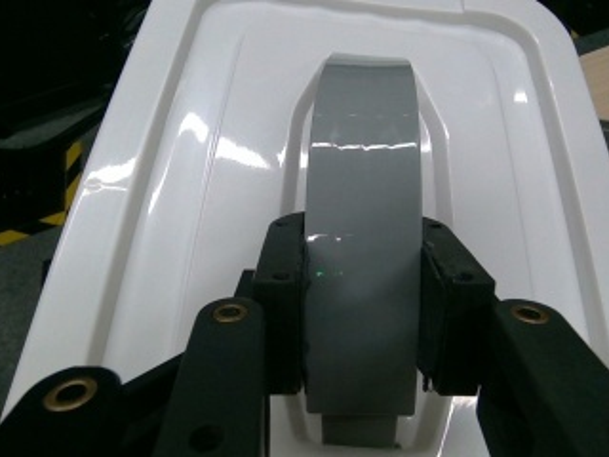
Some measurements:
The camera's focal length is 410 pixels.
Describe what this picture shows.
A black two-fingered gripper holds a roll of grey tape upright over a white plastic surface with a raised rim.
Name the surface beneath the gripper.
A glossy white plastic lid or tray
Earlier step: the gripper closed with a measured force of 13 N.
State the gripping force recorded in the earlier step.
13 N
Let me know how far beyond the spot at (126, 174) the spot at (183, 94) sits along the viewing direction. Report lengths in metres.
0.028
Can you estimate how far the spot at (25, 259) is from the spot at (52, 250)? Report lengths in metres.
0.081
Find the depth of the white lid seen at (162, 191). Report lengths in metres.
0.119
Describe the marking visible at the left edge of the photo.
There are yellow and black diagonal stripes.
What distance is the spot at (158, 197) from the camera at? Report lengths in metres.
0.118
